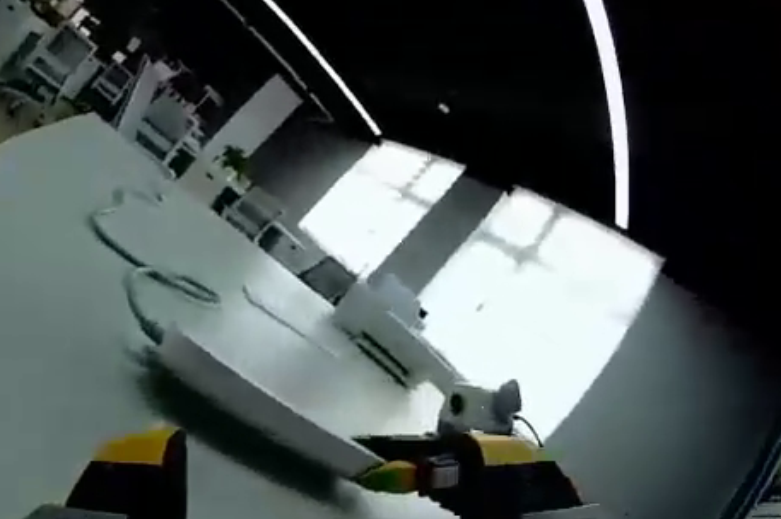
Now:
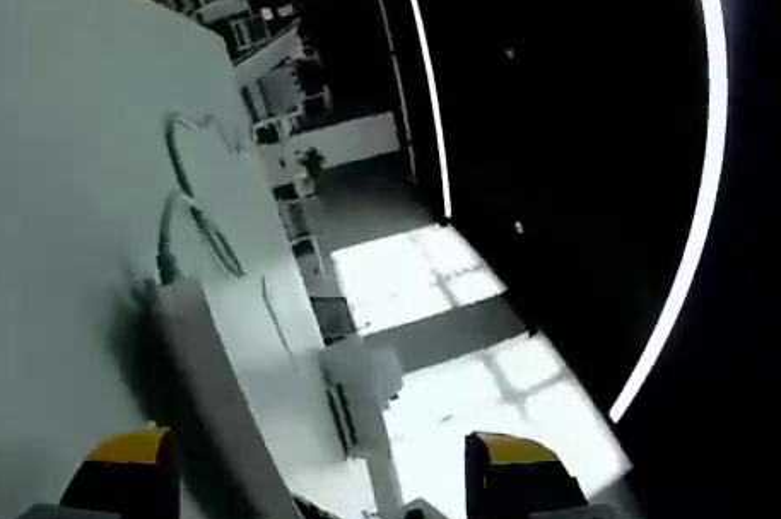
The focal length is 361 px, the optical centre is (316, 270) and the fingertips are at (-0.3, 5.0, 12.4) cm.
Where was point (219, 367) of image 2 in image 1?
[235, 383]
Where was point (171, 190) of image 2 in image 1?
[124, 271]
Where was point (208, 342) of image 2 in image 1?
[214, 370]
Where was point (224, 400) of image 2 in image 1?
[253, 403]
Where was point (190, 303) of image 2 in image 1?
[183, 349]
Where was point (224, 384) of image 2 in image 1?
[247, 392]
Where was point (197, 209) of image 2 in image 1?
[154, 272]
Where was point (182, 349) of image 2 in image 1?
[197, 382]
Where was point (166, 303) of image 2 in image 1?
[166, 357]
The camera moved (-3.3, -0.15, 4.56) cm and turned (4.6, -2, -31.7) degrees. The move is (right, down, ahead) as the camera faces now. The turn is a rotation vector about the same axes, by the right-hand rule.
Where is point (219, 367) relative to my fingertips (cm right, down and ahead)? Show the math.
In image 1: (235, 383)
Lens distortion: too large to triangulate
Depth ≈ 17.6 cm
Right of the camera ≈ -5.0 cm
Down from the camera ≈ 5.0 cm
From the fingertips = (right, down, depth) - fingertips = (-5.0, 5.0, 17.6) - (-0.3, 5.0, 12.4) = (-4.7, 0.0, 5.2) cm
Between the fingers? no
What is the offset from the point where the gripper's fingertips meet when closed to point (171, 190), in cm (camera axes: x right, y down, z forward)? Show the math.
In image 1: (124, 271)
Lens distortion: too large to triangulate
Depth ≈ 28.7 cm
Right of the camera ≈ -12.4 cm
Down from the camera ≈ -6.9 cm
From the fingertips = (right, down, depth) - fingertips = (-12.4, -6.9, 28.7) - (-0.3, 5.0, 12.4) = (-12.1, -11.9, 16.3) cm
Between the fingers? no
